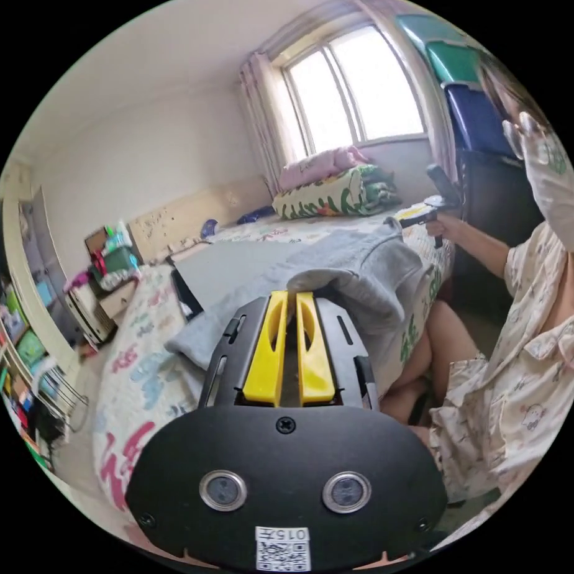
1. I'd like to know which is nearer the camera: the spot at (383, 199) or the spot at (286, 211).
spot at (383, 199)
2. How much is the distance from the spot at (396, 161) to the spot at (383, 199)? Measure in metres. Leave out the unit.
0.57
3. For the spot at (396, 161) and the spot at (273, 215), which is farther from the camera?
spot at (273, 215)
4. Estimate how far from the lens the spot at (177, 184) is. Measure in metres. Leave out the unit.
2.24
5. am i right that the spot at (424, 294) is further from camera than the spot at (335, 214)
Return a boolean.
false
